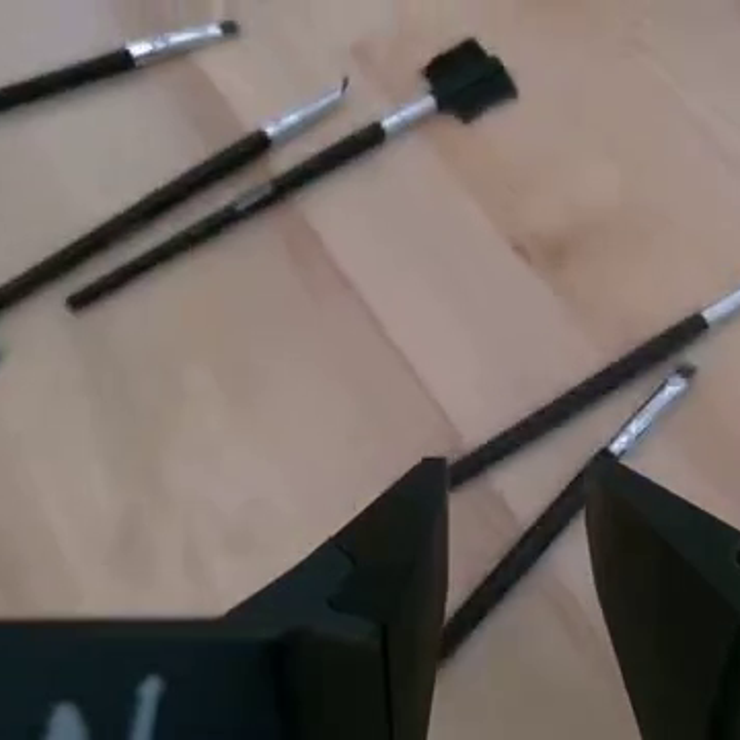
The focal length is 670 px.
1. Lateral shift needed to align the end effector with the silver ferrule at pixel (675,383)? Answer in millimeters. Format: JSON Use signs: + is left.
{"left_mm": -46}
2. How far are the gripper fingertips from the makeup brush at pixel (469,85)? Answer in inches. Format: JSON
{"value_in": 6.2}
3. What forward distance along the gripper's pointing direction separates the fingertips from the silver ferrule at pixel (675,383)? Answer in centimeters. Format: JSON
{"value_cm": 6.7}
